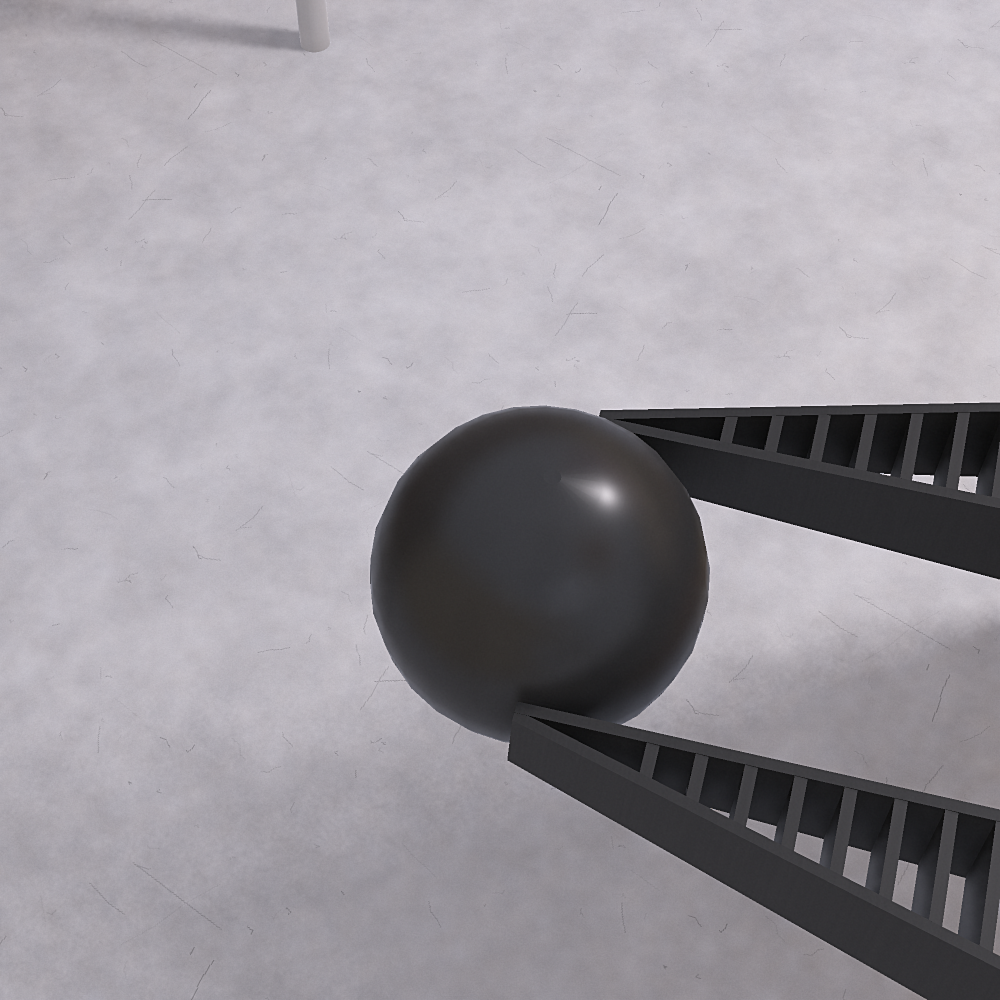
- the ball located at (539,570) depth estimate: 39.6 centimeters
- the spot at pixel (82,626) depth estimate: 161.7 centimeters
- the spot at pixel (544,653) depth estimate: 39.9 centimeters
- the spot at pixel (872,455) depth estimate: 45.6 centimeters
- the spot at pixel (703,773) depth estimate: 39.6 centimeters
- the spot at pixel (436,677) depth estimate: 41.0 centimeters
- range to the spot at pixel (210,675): 158.7 centimeters
